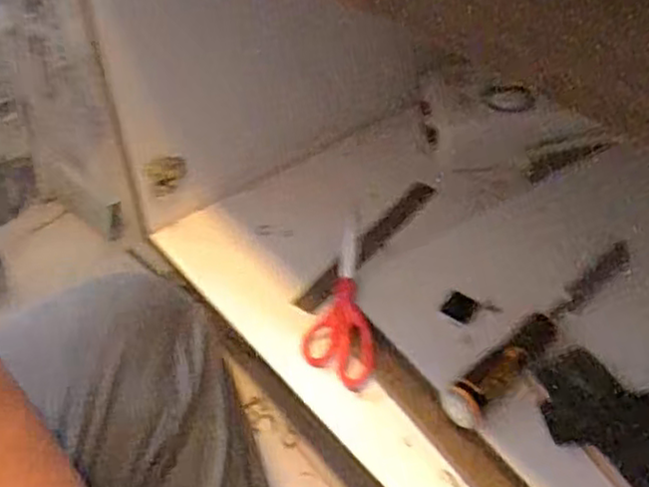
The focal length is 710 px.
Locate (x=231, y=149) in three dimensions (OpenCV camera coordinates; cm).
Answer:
(-14.1, -14.3, 108.3)

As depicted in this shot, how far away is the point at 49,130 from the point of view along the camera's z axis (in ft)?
3.410

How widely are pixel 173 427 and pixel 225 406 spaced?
5.0 centimetres

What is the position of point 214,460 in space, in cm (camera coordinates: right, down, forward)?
(-7.9, 15.7, 51.3)

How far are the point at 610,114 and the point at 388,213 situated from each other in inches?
11.20

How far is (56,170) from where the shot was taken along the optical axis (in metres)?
1.094

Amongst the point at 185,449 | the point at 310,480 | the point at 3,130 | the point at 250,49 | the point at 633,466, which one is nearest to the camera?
the point at 185,449

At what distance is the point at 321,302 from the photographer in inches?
30.06

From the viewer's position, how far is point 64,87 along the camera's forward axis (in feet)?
3.209

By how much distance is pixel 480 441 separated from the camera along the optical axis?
0.600m

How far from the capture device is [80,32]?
0.881 meters

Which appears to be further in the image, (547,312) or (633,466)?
(547,312)

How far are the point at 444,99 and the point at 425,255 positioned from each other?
0.869 ft

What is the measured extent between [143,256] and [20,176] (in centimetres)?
41.0

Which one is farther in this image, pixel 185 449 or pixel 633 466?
pixel 633 466

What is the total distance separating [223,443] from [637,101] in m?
0.624

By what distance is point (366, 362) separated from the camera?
2.289 feet

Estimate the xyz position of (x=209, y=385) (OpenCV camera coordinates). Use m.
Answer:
(-0.085, 0.105, 0.523)

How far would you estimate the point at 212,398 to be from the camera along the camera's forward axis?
523 millimetres

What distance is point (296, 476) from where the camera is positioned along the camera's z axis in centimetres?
78.6

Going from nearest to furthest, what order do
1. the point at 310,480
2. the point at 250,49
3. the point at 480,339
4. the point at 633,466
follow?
1. the point at 633,466
2. the point at 480,339
3. the point at 310,480
4. the point at 250,49

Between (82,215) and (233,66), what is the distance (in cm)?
39.5

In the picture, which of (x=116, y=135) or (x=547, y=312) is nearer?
(x=547, y=312)
